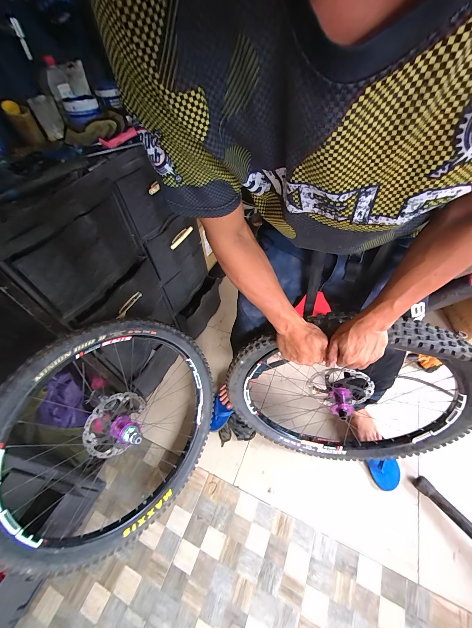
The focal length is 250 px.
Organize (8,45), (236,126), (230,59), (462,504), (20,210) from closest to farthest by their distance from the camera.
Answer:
(230,59), (236,126), (20,210), (8,45), (462,504)

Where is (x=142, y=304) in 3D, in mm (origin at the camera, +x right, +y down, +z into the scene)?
(-311, -32, 820)

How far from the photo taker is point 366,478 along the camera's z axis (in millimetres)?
885

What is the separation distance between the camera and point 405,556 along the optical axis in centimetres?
75.8

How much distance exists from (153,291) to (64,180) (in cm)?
40.8

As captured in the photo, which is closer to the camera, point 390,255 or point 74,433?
point 390,255

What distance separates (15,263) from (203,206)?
45.9 centimetres

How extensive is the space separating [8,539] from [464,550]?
1.250 metres

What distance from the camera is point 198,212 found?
0.341 metres

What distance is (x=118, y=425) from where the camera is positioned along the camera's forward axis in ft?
2.534

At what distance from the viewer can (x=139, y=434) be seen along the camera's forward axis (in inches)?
28.95

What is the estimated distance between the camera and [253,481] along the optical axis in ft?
2.985

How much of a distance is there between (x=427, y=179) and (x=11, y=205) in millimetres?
708

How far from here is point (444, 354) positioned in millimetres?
506

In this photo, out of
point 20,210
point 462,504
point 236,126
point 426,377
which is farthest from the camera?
point 426,377

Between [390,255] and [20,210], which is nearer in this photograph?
[390,255]

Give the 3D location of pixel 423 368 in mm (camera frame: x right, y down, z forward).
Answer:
(844, 248, 1113)

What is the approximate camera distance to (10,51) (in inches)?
27.04

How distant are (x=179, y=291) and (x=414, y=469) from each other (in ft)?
3.722

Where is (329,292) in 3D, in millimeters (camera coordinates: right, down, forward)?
(215, -49, 568)

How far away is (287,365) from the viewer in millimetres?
1178

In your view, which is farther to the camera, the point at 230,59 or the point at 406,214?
the point at 406,214

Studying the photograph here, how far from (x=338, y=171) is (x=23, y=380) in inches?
27.71
